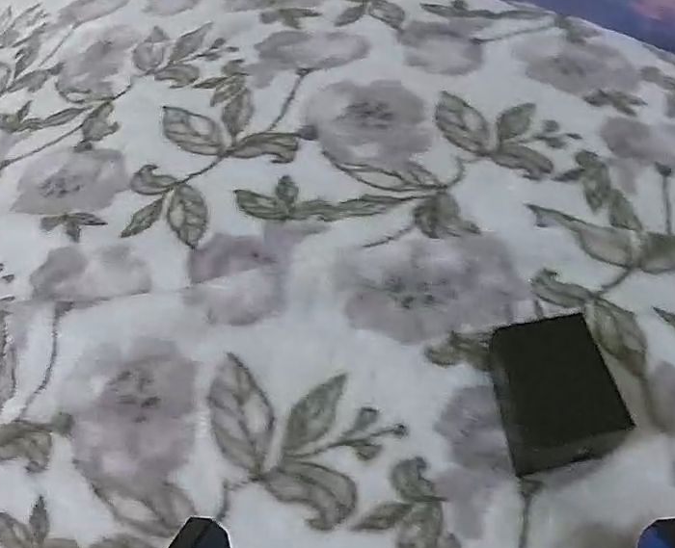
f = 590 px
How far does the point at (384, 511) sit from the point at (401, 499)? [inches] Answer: 0.3
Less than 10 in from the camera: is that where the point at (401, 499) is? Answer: yep
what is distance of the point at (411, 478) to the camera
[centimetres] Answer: 20.6
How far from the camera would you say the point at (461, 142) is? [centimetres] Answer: 29.7
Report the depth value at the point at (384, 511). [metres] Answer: 0.200
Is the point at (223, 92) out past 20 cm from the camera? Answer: yep
